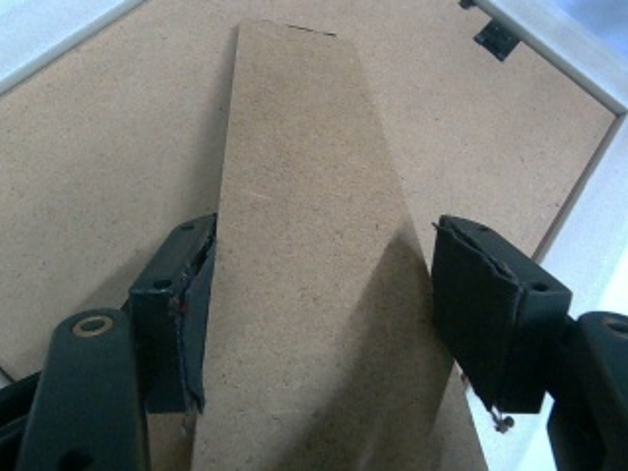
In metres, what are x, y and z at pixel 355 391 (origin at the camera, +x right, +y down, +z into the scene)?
(0.007, 0.028, 0.078)

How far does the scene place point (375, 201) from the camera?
10.0 centimetres

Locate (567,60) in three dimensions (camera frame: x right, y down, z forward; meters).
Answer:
(0.105, -0.073, 0.182)

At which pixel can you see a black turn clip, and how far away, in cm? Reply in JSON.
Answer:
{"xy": [495, 38], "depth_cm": 18.3}

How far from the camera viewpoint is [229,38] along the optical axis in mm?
158

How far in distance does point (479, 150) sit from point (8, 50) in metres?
0.170

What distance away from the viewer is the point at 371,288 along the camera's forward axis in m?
0.089

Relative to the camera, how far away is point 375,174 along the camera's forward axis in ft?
0.346

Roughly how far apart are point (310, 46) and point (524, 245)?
10.4 cm

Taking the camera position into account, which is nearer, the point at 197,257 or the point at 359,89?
the point at 197,257

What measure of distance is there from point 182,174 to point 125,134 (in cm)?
2.5

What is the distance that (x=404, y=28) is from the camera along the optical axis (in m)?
0.175

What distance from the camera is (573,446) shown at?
0.065 metres

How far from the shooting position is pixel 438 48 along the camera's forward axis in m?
0.175

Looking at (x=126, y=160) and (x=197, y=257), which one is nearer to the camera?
(x=197, y=257)

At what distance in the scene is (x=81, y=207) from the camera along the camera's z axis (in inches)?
5.03

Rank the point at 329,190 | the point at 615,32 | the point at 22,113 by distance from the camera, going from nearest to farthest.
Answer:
the point at 329,190, the point at 22,113, the point at 615,32

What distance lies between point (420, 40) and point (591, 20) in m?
0.103
